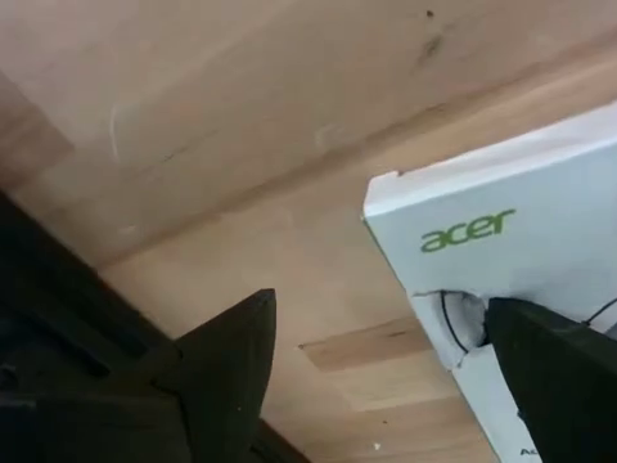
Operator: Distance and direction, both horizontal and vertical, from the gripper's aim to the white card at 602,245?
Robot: right 3.7 centimeters, up 2.7 centimeters
